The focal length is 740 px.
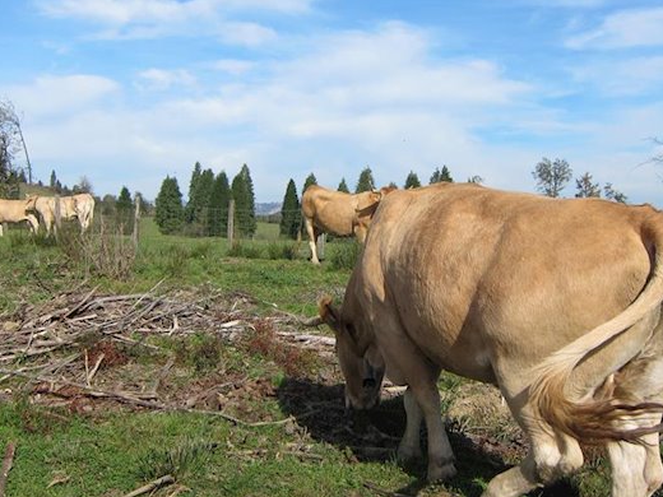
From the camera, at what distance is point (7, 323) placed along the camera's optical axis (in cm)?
864

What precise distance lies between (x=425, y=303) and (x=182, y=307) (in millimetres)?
5393

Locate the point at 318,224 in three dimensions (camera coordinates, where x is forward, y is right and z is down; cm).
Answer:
(2354, -41, -75)

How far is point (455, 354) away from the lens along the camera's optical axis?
15.8 ft

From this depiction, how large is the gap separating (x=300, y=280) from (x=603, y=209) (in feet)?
34.4

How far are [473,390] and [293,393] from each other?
193 cm

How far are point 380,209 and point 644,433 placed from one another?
3056 millimetres

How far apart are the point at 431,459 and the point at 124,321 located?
456 centimetres

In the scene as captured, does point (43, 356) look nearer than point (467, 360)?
No

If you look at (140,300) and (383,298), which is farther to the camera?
(140,300)

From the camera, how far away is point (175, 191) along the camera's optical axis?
48919mm

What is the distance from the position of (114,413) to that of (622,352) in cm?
453

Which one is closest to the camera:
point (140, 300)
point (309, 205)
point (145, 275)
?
point (140, 300)

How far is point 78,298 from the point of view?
9.39 metres

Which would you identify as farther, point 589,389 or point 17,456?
point 17,456

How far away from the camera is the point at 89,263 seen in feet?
41.9

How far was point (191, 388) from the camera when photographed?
7.40 m

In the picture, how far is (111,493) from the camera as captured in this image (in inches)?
209

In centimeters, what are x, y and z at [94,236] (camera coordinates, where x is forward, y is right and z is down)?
(1390, -428, -22)

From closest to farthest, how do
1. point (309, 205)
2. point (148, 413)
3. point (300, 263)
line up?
point (148, 413)
point (300, 263)
point (309, 205)

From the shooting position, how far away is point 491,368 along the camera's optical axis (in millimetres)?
4536

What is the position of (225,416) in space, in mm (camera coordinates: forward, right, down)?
(6652, -931, 1481)

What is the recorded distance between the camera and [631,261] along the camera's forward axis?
3931 millimetres
